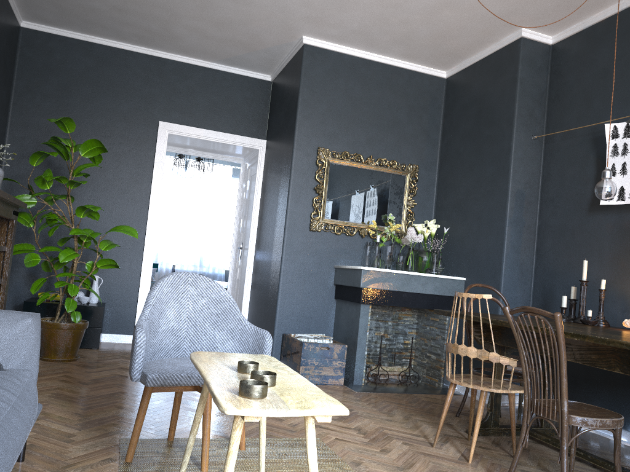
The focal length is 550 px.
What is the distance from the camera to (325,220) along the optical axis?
4963 mm

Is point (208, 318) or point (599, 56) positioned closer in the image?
point (208, 318)

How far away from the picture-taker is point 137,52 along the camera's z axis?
5.57 metres

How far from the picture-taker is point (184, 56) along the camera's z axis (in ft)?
18.7

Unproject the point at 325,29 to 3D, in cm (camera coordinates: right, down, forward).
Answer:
(9, -188, 474)

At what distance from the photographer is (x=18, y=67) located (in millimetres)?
5209

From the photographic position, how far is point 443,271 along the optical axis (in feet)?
16.7

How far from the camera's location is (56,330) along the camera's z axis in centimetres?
416

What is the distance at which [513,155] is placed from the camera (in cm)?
436

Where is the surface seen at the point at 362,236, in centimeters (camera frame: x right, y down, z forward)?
(44, -7, 506)

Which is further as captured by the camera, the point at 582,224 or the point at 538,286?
the point at 538,286

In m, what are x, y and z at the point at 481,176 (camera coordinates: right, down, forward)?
(1.44, -0.59, 4.71)

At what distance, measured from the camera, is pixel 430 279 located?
465 cm

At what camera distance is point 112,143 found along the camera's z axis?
18.0ft

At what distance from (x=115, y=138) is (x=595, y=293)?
178 inches

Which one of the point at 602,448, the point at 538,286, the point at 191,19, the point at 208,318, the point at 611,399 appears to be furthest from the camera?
the point at 191,19

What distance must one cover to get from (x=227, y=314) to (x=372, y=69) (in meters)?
3.36

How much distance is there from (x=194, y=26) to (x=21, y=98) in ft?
5.99

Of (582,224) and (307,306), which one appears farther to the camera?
(307,306)

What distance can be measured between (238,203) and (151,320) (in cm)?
447

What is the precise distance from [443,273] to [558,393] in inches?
114

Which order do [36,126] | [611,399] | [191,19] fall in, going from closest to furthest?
[611,399]
[191,19]
[36,126]

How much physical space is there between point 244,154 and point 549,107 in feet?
11.5
